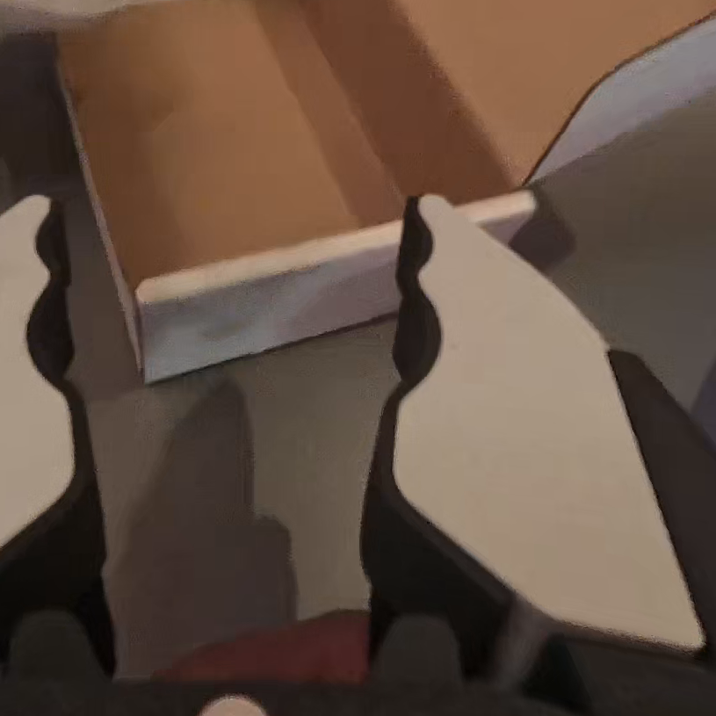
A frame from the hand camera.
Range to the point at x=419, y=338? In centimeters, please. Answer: 10.0 cm
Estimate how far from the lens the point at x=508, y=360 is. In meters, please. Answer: 0.093 m
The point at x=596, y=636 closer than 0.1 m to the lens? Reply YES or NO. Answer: YES
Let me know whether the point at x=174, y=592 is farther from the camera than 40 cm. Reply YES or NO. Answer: NO
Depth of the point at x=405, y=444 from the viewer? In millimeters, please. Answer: 81 mm
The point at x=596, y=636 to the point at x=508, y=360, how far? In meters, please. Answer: 0.034 m
